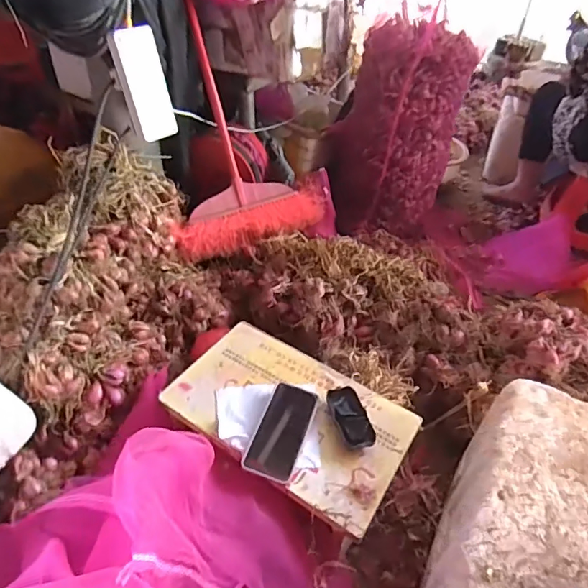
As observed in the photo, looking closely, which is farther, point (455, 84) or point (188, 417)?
point (455, 84)

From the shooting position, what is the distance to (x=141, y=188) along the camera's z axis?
1044 millimetres

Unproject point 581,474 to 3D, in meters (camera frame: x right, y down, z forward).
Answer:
(0.357, 0.225, 0.578)

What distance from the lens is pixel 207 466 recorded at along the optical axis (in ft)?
2.195

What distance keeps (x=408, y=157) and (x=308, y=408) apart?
2.922 ft

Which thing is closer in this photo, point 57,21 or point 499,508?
point 499,508

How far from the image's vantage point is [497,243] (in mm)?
1576

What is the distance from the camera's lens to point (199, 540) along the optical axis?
1.981 ft

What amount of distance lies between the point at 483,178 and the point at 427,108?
911mm

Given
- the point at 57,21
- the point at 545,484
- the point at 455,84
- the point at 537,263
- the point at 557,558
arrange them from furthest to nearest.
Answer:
1. the point at 537,263
2. the point at 455,84
3. the point at 57,21
4. the point at 545,484
5. the point at 557,558

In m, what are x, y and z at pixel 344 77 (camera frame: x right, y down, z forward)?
(0.186, -0.791, 1.703)

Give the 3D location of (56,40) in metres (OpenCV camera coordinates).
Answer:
(-0.486, -0.519, 0.951)

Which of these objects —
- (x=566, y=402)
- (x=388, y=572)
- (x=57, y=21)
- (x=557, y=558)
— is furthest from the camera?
(x=57, y=21)

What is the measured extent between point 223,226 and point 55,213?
0.384 m

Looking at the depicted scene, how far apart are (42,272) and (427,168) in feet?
3.518

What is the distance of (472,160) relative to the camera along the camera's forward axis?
2219mm

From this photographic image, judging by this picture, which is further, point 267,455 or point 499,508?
point 267,455

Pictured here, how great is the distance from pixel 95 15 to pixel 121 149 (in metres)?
0.258

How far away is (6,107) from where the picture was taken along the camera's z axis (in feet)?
6.493

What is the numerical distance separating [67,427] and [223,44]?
0.952 metres

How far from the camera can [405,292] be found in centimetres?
101.9

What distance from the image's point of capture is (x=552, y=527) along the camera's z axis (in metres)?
0.530

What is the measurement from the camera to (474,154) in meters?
2.274
